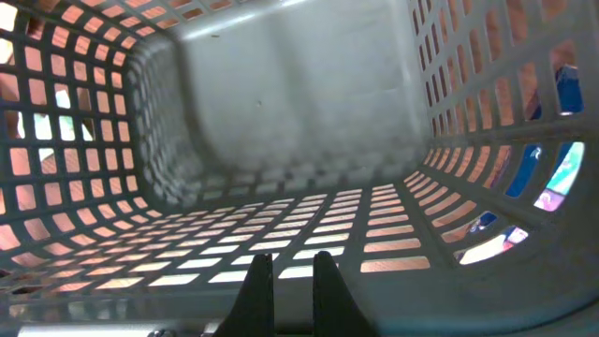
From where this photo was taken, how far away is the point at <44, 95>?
The distance from the camera to the point at <44, 95> is 306mm.
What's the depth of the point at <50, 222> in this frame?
Looking through the camera, the point at <50, 222> is about 288mm away.
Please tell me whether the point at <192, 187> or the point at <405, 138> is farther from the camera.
Between the point at <192, 187> and the point at <405, 138>, the one lying at greater depth is the point at <192, 187>.
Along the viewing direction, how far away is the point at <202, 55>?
The range from the camera to the point at <202, 55> is 377mm.
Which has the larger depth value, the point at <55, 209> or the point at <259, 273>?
Between the point at <259, 273> and the point at <55, 209>, the one that lies farther from the camera is the point at <55, 209>.
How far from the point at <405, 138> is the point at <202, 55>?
Measured point to point, the point at <202, 55> and the point at <405, 138> are 262mm apart.
